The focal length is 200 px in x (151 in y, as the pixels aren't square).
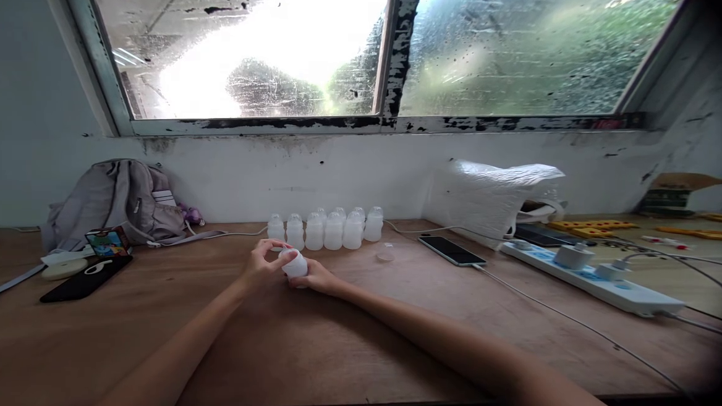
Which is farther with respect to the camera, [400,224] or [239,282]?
[400,224]

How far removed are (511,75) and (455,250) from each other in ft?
2.633

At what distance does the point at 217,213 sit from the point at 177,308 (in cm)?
50.6

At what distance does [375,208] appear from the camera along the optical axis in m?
0.615

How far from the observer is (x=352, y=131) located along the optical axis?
0.716 meters

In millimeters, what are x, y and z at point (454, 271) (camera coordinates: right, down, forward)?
(197, 208, 539)

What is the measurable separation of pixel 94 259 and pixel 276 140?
0.683 meters

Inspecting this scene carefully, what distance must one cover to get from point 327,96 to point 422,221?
23.413 ft

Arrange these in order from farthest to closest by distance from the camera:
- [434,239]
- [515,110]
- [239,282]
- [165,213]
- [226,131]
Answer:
1. [515,110]
2. [434,239]
3. [226,131]
4. [165,213]
5. [239,282]

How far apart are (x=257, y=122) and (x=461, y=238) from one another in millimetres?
826

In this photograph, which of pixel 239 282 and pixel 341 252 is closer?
pixel 239 282

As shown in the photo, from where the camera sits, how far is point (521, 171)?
2.181 ft

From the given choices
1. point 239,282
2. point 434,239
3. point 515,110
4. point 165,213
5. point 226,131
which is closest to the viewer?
point 239,282

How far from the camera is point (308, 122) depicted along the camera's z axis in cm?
65.2

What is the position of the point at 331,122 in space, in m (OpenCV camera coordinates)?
(-0.101, -0.364, 0.679)

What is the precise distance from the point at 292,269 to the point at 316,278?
0.048 metres

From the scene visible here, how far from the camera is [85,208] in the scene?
1.214 feet

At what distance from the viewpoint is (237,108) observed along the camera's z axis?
3390mm

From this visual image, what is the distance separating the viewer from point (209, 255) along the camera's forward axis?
0.429 m

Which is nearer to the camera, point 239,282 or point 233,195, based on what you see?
point 239,282

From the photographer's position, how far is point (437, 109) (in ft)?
2.805

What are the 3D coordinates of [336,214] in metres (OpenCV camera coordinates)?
(-0.067, 0.042, 0.528)

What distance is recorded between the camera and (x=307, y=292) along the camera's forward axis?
357mm
